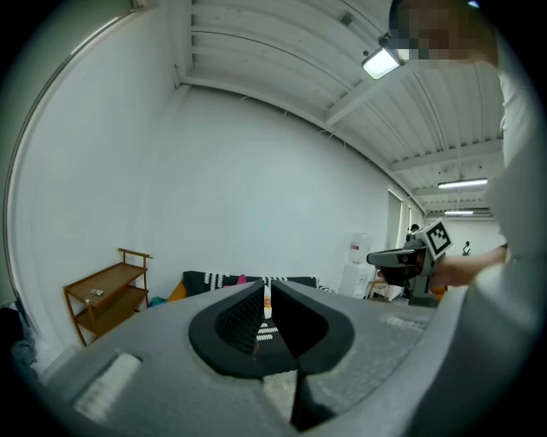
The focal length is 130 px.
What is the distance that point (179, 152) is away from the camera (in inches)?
43.74

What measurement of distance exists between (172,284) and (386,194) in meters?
4.17

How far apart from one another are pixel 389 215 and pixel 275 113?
3.27 metres

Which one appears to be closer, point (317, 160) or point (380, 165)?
point (317, 160)

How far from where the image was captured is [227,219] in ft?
4.25

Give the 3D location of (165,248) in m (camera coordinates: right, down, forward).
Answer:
(-1.069, 0.303, 1.055)

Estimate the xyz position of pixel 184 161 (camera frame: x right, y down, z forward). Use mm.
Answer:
(-932, -592, 1136)

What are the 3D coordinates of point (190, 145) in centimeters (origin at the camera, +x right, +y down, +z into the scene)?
(-90.3, -79.4, 115.6)

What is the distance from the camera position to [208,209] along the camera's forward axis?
122.9cm

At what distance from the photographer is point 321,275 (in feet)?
5.55

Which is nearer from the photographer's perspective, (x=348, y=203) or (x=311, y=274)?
(x=311, y=274)

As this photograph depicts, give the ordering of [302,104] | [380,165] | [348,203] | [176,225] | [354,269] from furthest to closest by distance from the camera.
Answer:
[380,165] > [348,203] > [354,269] > [302,104] > [176,225]

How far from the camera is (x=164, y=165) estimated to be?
1.05m

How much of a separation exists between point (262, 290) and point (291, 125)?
2088 mm

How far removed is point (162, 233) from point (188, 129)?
1162mm

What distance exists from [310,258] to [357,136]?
7.488 ft

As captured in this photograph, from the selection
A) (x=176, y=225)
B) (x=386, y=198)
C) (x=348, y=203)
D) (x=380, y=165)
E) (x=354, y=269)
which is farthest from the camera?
(x=386, y=198)

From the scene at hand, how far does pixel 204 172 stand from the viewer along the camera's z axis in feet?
4.00

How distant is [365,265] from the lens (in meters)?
1.67

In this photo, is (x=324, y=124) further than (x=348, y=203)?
No

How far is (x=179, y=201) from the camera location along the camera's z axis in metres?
1.12

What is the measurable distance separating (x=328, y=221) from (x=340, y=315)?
1858mm

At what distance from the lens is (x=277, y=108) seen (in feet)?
5.12
